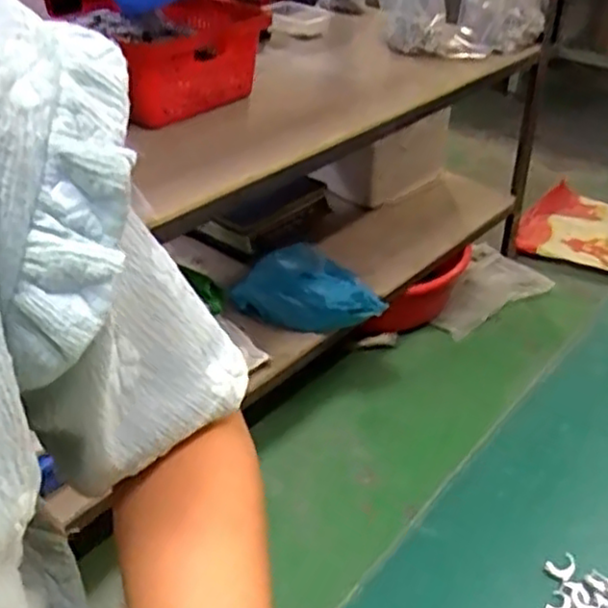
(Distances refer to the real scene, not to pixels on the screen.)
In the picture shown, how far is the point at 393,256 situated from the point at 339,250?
0.158 m

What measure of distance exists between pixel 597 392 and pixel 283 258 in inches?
36.67

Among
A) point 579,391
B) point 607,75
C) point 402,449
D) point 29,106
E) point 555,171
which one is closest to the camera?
point 29,106

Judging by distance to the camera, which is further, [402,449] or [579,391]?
[402,449]

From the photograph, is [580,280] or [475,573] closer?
[475,573]

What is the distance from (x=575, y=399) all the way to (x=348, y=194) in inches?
51.86

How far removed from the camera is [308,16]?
1.680m

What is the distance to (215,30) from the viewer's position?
1.317m

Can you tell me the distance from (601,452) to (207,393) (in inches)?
9.92

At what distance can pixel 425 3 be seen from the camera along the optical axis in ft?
5.106

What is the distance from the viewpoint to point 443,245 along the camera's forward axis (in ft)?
4.909

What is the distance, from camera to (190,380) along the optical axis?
1.040 ft

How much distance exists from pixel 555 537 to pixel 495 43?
51.05 inches

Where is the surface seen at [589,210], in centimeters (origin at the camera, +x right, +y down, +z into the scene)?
(80.6, -26.5, 200.3)

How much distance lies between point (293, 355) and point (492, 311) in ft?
1.886

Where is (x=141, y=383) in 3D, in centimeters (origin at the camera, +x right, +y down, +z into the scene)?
(-6.8, 3.3, 30.1)

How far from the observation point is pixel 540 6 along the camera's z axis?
5.119 feet

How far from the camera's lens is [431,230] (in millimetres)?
1534

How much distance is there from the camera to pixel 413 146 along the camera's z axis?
160.4 cm

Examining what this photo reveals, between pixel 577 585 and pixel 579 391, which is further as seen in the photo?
pixel 579 391

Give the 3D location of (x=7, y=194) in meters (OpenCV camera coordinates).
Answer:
(-0.092, -0.034, 0.221)

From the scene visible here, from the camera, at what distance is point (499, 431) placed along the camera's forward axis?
0.433 meters

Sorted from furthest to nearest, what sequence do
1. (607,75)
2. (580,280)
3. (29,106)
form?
(607,75), (580,280), (29,106)
